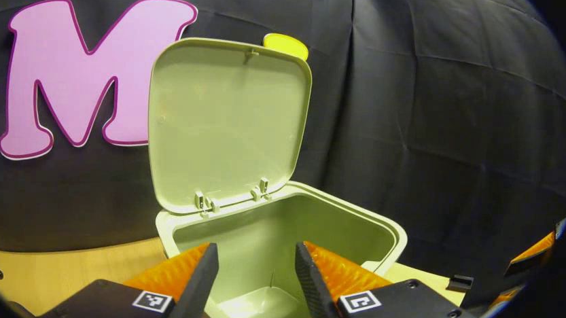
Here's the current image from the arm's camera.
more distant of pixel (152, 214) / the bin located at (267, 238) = pixel (152, 214)
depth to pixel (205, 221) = 228 mm
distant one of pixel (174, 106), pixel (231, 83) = pixel (231, 83)
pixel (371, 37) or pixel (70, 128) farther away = pixel (371, 37)
